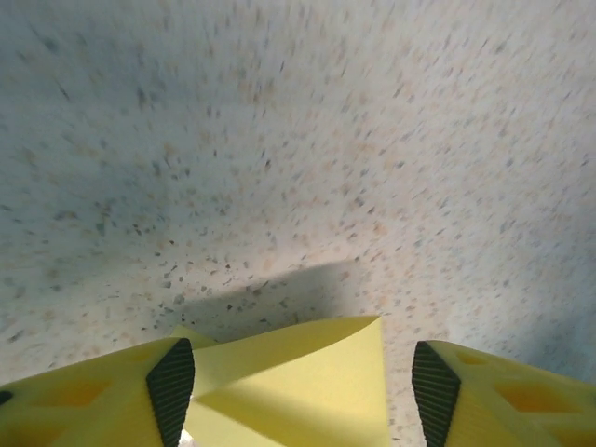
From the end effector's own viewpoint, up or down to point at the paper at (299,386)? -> down
